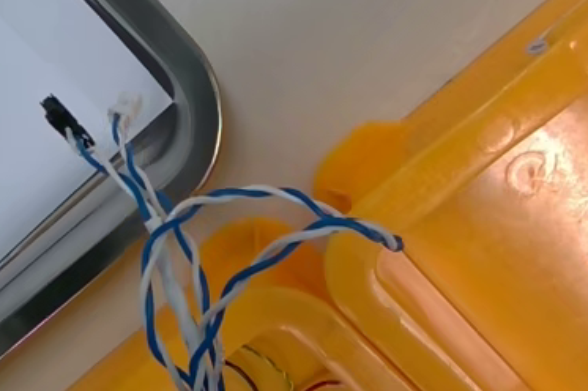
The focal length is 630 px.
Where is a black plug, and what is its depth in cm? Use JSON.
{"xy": [55, 112], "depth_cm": 22.7}
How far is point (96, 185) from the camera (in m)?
0.23
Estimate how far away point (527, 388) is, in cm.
26.8
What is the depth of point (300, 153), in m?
0.24
